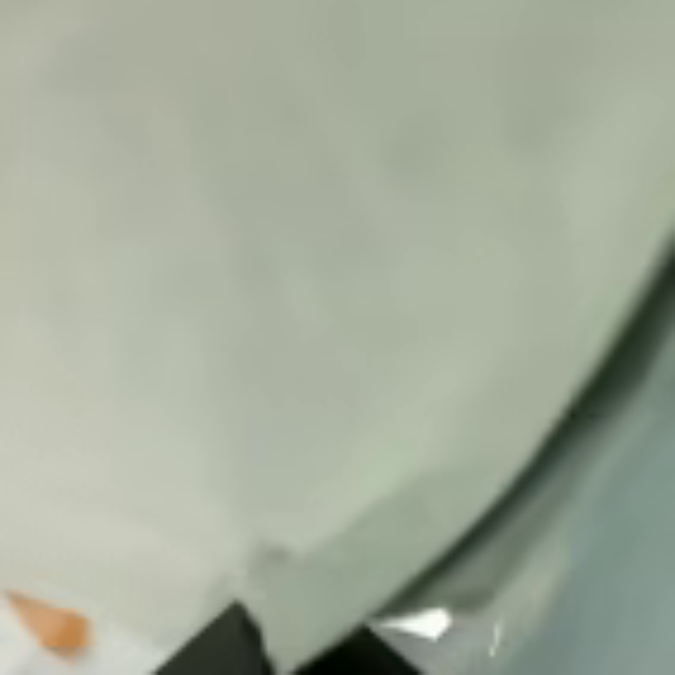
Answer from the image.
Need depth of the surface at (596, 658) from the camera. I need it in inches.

I'd say 8.0 in.

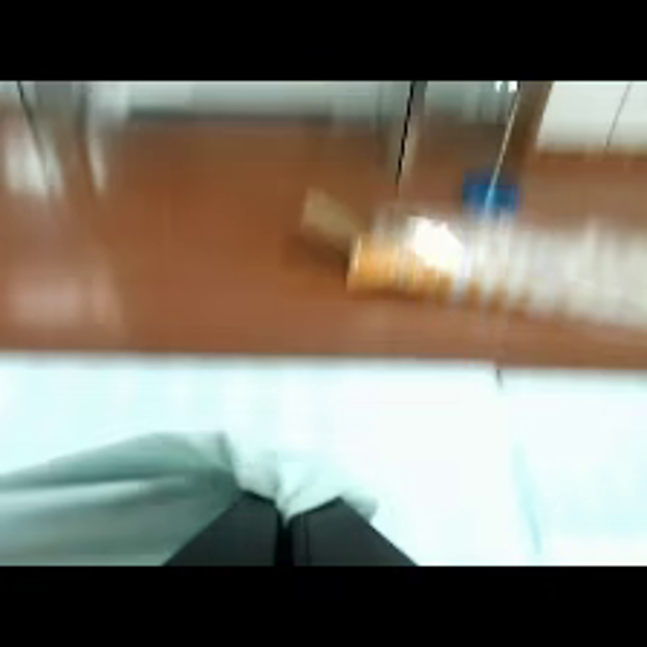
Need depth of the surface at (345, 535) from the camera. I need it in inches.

I'd say 5.7 in.

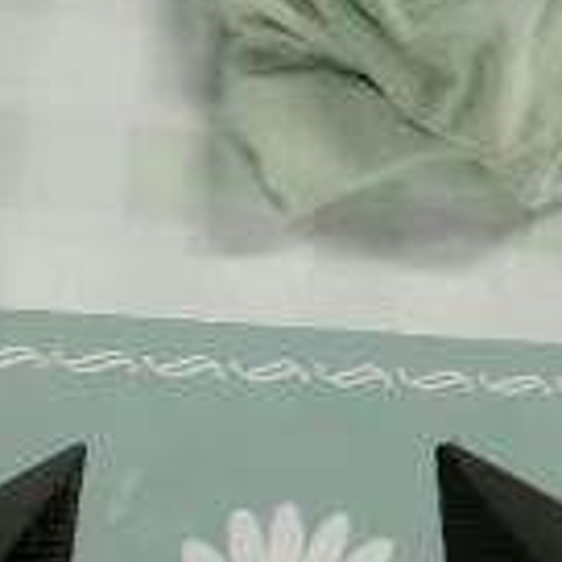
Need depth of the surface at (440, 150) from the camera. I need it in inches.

I'd say 16.1 in.

